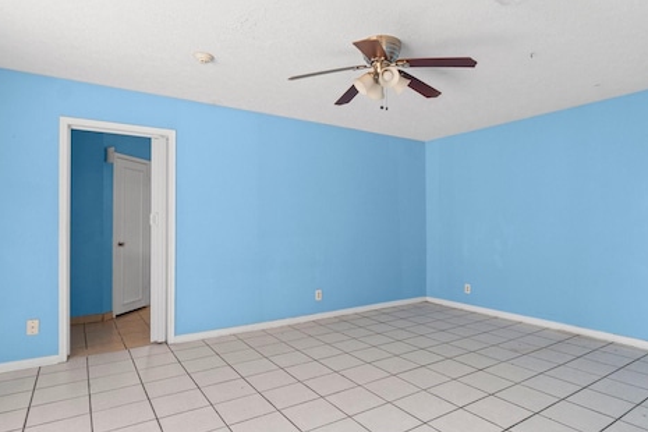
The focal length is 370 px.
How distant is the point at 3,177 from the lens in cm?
340

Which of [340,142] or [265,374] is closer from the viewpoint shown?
[265,374]

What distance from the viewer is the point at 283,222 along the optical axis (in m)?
4.65

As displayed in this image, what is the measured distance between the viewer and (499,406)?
2400 millimetres

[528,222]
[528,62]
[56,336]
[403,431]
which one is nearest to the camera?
[403,431]

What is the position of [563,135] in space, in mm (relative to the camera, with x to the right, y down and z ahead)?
(2792, -928, 4165)

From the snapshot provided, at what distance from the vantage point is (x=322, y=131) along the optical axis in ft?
16.3

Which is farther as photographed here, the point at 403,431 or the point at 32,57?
the point at 32,57

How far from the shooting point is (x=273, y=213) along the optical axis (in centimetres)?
458

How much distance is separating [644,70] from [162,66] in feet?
13.4

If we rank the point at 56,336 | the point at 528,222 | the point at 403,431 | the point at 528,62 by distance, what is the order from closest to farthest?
the point at 403,431, the point at 528,62, the point at 56,336, the point at 528,222

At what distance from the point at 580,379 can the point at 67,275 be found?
176 inches

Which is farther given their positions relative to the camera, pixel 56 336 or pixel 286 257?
pixel 286 257

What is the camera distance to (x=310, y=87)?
12.1 feet

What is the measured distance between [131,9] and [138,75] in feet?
3.74

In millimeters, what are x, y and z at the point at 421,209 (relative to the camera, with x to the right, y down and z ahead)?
(1566, -93, 5842)

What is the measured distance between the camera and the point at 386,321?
4701 mm

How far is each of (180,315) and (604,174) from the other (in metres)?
4.74

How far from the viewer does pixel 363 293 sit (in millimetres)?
5246

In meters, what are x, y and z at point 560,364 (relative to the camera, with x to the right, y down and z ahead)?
(2.09, 1.31, 3.09)

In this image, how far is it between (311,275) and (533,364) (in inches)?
105

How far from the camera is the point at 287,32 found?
8.78 feet

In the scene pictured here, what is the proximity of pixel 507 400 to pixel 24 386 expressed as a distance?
3.59 meters
